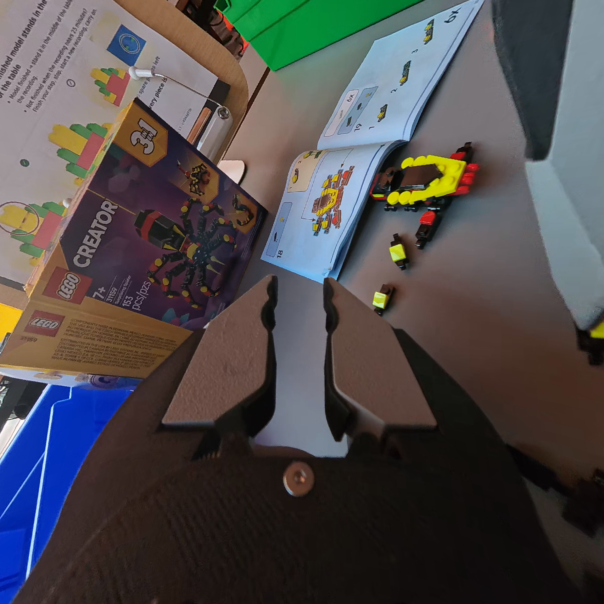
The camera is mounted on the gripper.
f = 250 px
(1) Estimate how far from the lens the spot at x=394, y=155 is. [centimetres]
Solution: It's 20.3 cm away.
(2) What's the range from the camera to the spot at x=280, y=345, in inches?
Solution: Close to 8.2 in.
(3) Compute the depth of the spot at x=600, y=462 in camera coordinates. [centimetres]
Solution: The spot at x=600, y=462 sits about 9.5 cm away.
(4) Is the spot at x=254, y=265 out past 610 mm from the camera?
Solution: Nope.
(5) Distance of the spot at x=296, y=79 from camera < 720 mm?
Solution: Yep.
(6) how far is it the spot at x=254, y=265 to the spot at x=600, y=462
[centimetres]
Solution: Roughly 25.7 cm in a straight line.
